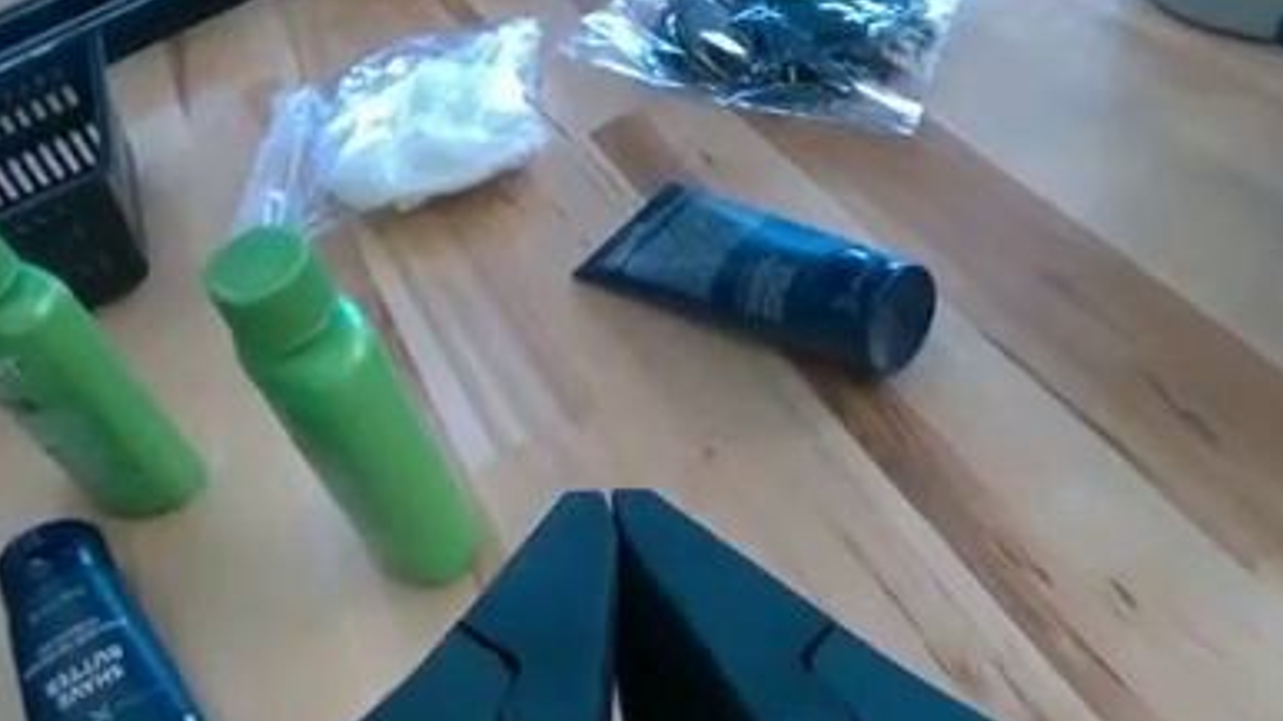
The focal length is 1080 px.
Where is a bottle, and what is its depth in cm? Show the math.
Location: (340, 423)
Opposite edges: (296, 441), (395, 373)
Size in the image = sqrt((395 - 296)^2 + (441 - 373)^2) = 120 px
Actual size ≈ 2.5 cm
Distance = focal length * actual size / size in the image = 1080 * 2.5 / 120 = 22.5 cm
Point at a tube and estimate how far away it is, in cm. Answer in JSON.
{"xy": [769, 274], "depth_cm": 27.6}
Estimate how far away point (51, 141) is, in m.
0.428
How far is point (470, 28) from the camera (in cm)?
44.2
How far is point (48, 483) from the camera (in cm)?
32.7
